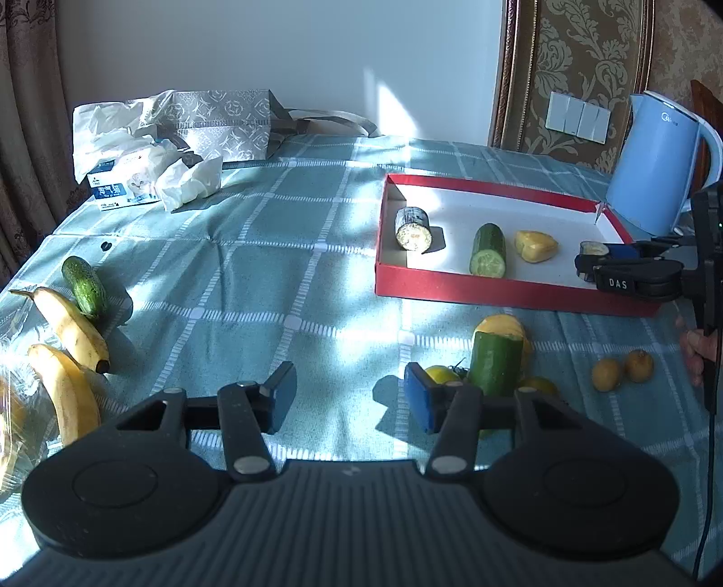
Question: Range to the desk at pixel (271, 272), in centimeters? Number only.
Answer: 30.7

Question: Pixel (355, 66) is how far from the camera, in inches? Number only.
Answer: 25.6

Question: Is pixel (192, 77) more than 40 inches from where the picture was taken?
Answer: no

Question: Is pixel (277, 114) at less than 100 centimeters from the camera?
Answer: yes

